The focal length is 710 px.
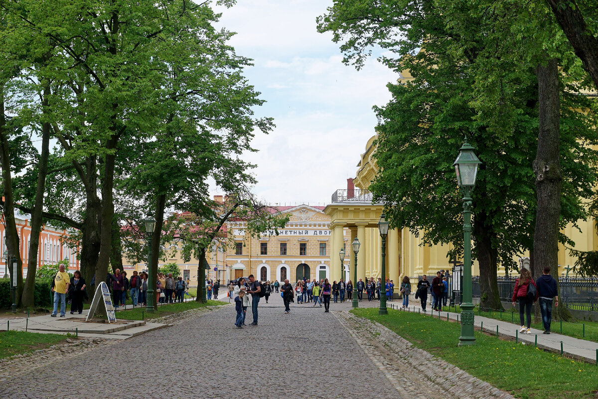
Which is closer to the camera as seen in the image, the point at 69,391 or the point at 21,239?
the point at 69,391

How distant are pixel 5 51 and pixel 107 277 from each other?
1280 centimetres

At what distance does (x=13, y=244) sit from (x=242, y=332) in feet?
33.6

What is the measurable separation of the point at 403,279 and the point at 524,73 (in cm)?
1418

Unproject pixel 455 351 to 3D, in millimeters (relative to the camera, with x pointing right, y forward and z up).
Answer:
(2759, 12594, -2693)

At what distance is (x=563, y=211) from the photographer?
2395cm

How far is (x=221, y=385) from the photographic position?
1002 cm

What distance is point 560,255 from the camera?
39.3m

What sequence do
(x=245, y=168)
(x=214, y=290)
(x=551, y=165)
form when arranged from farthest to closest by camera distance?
(x=214, y=290) > (x=245, y=168) > (x=551, y=165)

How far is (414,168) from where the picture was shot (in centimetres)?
2500

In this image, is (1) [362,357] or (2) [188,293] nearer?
(1) [362,357]

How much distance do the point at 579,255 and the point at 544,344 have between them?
401 inches

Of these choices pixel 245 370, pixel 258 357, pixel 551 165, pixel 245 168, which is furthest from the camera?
pixel 245 168

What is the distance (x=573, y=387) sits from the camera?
26.9 feet

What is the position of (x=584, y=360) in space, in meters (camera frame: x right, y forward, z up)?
(4.39, 10.95, -2.48)

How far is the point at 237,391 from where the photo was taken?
31.0 feet

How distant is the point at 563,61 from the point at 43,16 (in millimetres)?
14301

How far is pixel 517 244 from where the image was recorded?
26.7m

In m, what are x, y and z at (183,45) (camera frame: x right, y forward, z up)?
(-3.88, 23.89, 5.16)

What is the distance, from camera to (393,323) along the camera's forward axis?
21688mm

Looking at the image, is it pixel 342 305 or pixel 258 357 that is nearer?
pixel 258 357

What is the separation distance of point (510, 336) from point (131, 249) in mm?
29400

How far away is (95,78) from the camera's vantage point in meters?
21.8
